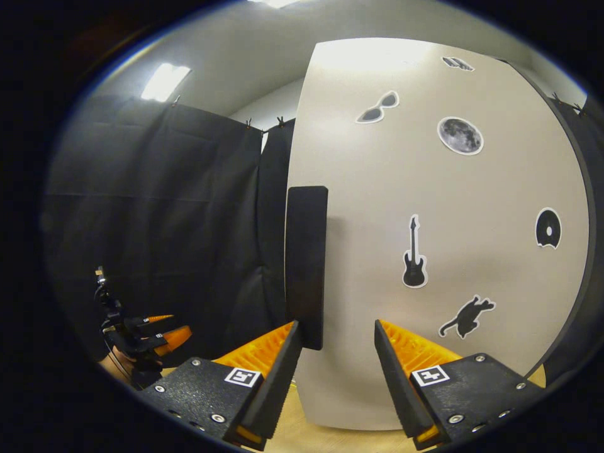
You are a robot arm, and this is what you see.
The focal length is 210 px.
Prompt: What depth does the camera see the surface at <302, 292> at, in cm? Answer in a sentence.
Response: That's 14.8 cm.

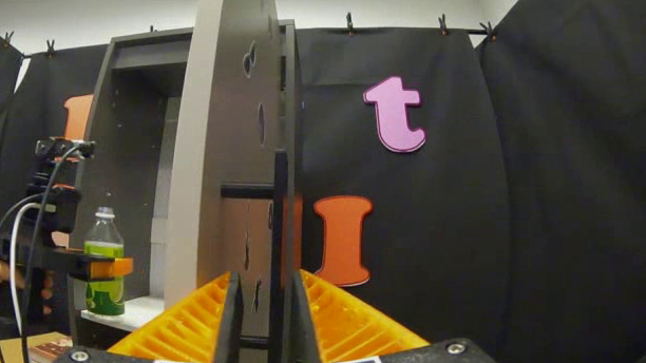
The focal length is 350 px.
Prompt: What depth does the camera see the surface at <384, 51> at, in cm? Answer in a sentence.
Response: That's 122.8 cm.

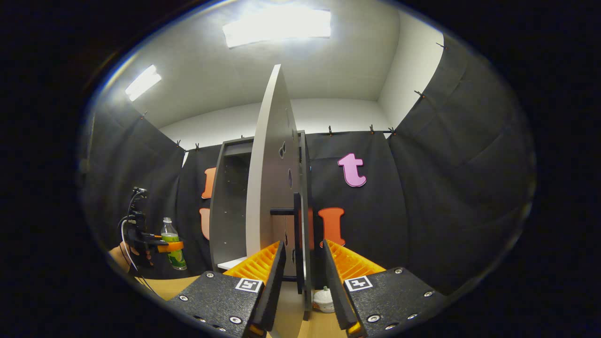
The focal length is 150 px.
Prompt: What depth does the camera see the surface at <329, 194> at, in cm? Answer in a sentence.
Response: That's 107.7 cm.

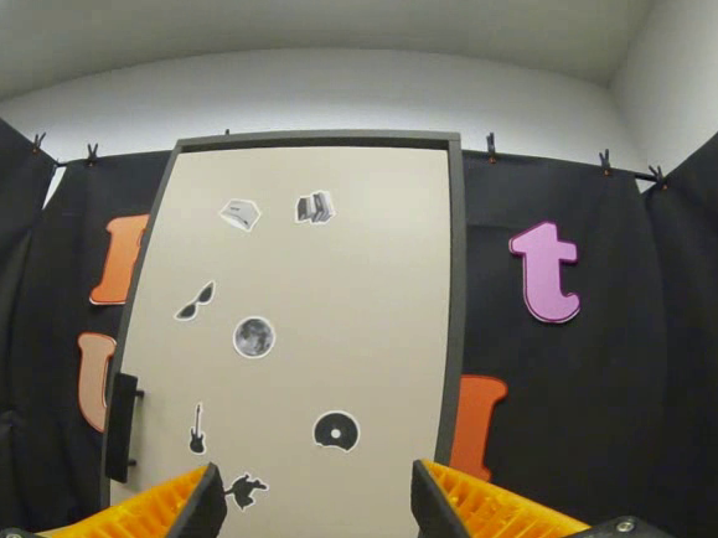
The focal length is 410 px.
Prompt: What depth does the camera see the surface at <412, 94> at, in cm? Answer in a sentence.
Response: That's 194.8 cm.

